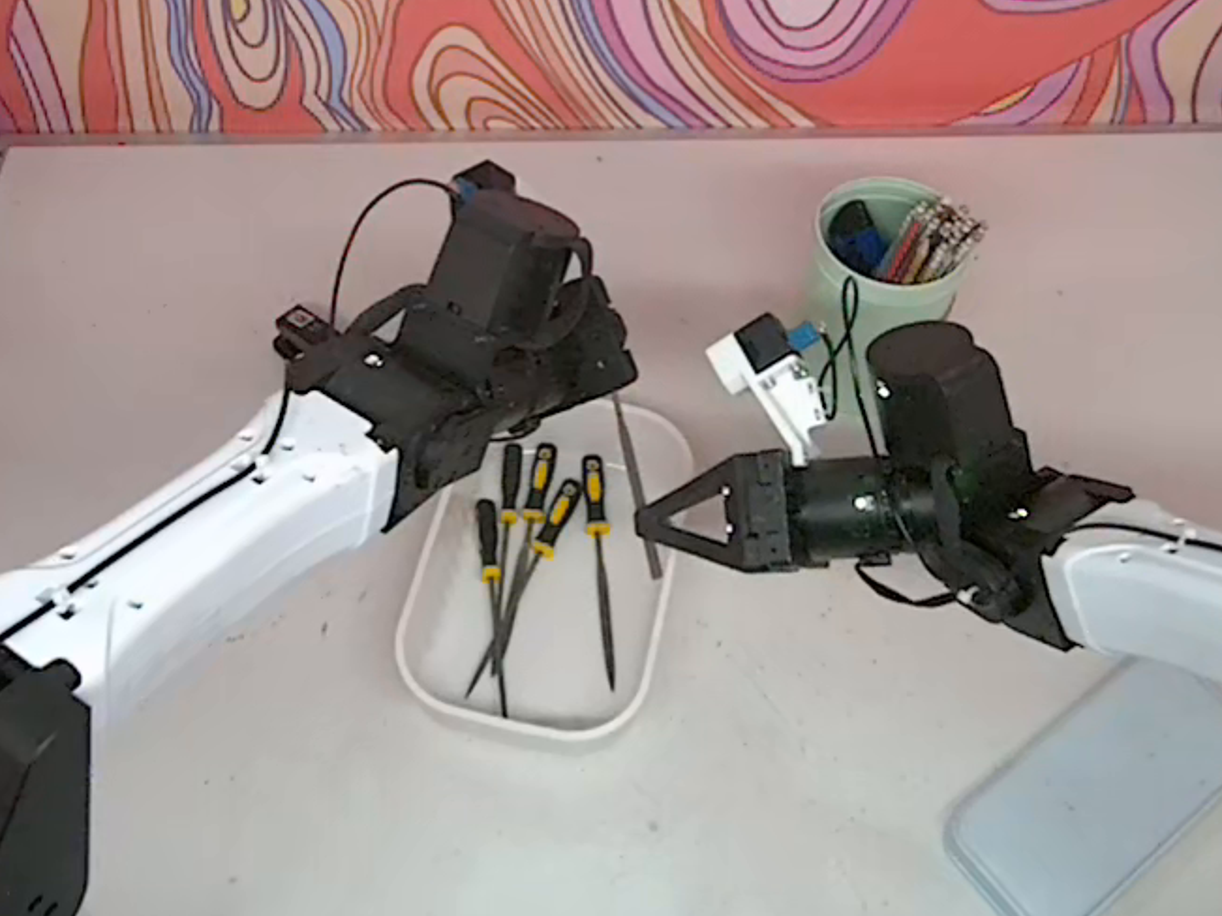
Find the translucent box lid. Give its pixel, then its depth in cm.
(1132, 755), 85.3 cm
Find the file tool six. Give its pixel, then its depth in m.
(545, 547), 0.967 m
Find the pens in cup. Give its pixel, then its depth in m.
(928, 243), 0.920 m
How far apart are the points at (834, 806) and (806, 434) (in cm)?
25.6
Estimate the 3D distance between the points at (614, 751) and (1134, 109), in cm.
77.1
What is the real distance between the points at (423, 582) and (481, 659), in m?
0.07
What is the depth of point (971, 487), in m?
0.71
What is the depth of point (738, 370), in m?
0.81
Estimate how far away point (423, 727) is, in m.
0.89
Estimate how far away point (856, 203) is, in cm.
100.0
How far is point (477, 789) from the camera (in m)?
0.87
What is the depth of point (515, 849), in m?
0.84
